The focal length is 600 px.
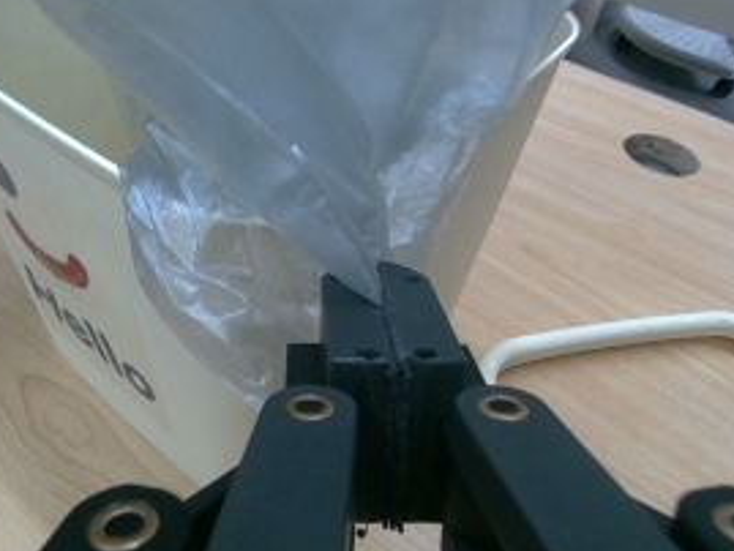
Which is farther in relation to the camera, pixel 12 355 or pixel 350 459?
pixel 12 355

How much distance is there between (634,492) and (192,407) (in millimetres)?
174

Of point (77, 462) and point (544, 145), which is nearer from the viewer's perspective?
point (77, 462)

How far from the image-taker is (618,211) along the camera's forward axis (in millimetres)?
366

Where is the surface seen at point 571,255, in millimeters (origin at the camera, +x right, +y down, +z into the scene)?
(110, -11, 333)

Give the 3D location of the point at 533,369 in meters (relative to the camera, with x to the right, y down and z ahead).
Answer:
(0.074, 0.042, 0.273)

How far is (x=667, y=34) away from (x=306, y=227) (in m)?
2.070

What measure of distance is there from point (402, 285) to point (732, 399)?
23.7 centimetres

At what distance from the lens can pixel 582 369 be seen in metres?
0.277

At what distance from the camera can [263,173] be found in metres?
0.104

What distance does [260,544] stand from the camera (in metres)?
0.050

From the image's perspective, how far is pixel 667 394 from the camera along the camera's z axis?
0.273 m

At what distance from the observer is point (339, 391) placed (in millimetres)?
74

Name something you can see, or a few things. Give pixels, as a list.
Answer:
- bag (342,219)

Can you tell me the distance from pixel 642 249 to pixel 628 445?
0.132 m

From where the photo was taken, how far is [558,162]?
39.6cm

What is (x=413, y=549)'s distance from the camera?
211mm

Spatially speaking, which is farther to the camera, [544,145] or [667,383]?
[544,145]
